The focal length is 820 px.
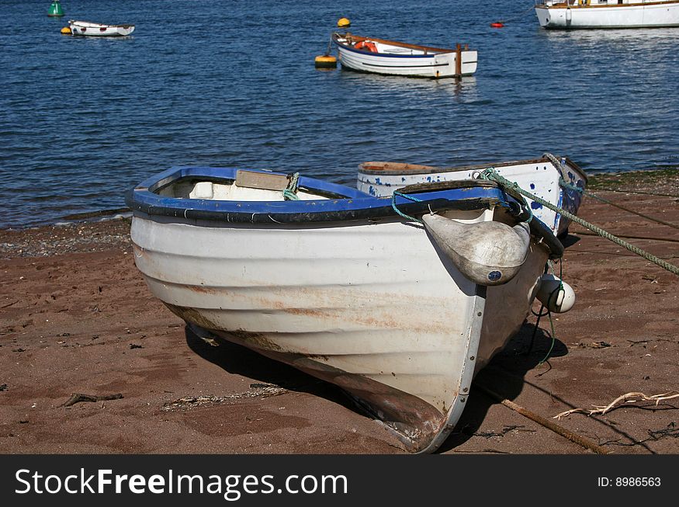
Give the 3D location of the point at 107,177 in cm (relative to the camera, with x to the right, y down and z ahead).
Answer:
(-431, -141, 1523)

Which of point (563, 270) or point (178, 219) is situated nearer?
point (178, 219)

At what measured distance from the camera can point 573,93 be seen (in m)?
23.8

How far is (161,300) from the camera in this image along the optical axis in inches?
245

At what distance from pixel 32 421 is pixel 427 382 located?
258 centimetres

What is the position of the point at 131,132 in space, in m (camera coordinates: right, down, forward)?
(-4.94, -2.87, 19.46)

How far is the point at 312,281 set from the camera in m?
4.84

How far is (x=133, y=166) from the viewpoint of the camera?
637 inches

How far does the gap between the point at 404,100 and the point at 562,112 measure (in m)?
4.89

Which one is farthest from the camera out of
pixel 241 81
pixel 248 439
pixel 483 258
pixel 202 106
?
pixel 241 81

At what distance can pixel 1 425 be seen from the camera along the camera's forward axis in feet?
17.2

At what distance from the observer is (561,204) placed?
8827 mm

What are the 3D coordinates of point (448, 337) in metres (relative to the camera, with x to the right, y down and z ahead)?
(0.60, 0.46, 4.52)

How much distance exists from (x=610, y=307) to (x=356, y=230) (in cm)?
323

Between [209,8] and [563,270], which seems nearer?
[563,270]

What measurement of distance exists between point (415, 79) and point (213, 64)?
819 cm

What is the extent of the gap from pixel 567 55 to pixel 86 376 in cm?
2934

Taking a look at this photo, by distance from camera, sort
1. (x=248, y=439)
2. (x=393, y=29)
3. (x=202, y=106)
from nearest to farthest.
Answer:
(x=248, y=439), (x=202, y=106), (x=393, y=29)

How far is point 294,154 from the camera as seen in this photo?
17.0m

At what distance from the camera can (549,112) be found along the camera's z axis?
2111 cm

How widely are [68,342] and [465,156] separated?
36.7 ft

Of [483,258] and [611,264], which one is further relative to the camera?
[611,264]

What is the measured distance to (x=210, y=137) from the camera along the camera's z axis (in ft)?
62.1
